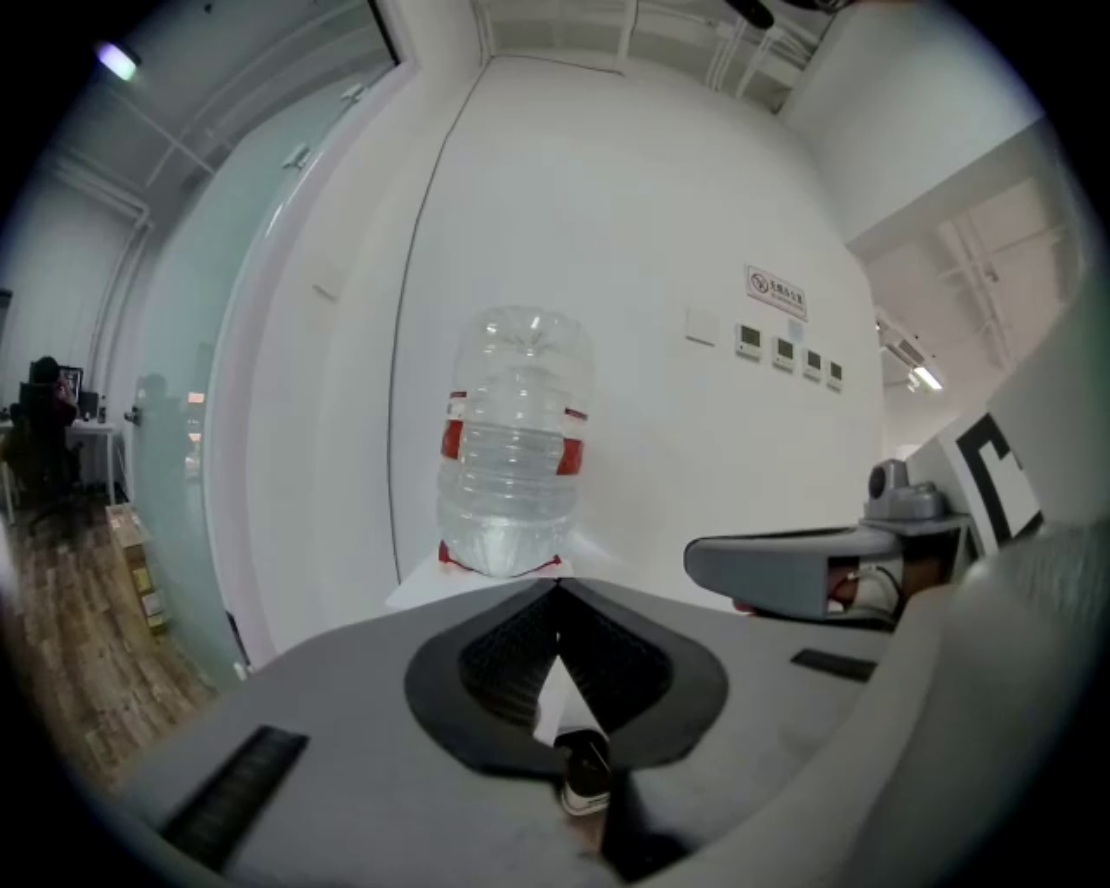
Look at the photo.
| object width the bottle @ (510, 451) | 8.6 in |
| the bottle @ (510, 451) camera distance | 14.4 in |
